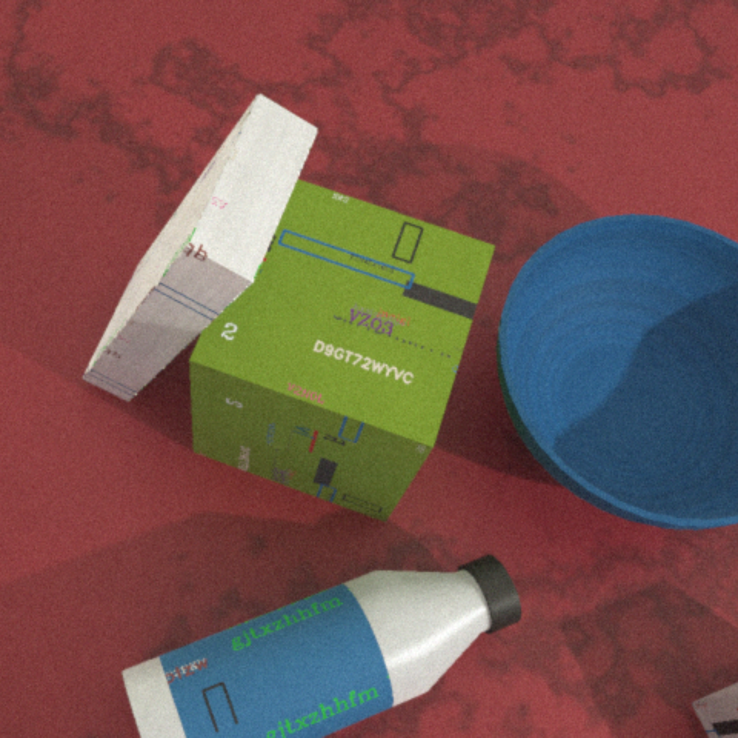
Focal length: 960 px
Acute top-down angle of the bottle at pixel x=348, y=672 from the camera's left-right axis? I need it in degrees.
24
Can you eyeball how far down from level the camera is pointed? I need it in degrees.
64
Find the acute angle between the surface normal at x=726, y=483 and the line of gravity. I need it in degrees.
48
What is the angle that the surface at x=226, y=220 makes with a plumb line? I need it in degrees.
70
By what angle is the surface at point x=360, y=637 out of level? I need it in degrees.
3
